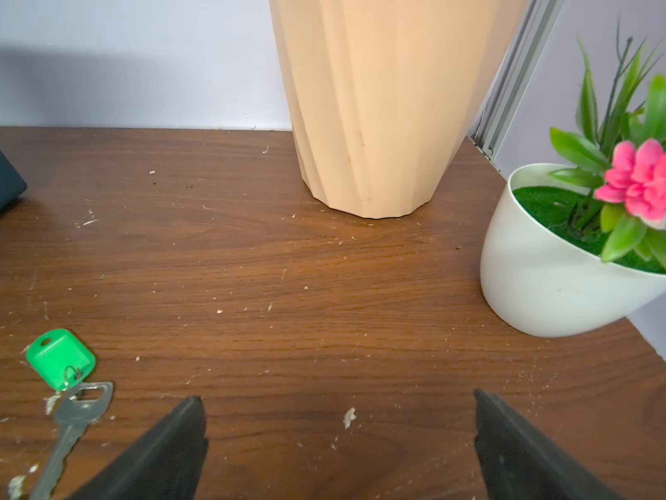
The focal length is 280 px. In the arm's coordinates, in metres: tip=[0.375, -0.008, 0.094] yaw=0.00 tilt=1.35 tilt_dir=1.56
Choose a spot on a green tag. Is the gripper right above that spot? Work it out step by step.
Green tag: pixel (61, 360)
Where the gripper would land: (321, 481)
Offset right in the picture ≈ -0.164 m
Offset up in the picture ≈ 0.052 m
Picture right, in the arm's axes = (cos(yaw), sin(yaw)) = (cos(0.00), sin(0.00)) = (1.000, 0.000)
Picture up, in the arm's axes = (-sin(yaw), cos(yaw)) = (0.000, 1.000)
Move = offset right × picture right + offset up × picture up = -0.164 × (1.000, 0.000) + 0.052 × (0.000, 1.000) = (-0.164, 0.052) m
New position = tip + move = (0.375, -0.008) + (-0.164, 0.052) = (0.211, 0.044) m
Distance to move = √((-0.164)² + 0.052²) = 0.172 m
Lined up (within 0.02 m)? 0.172 ≥ 0.02, so no
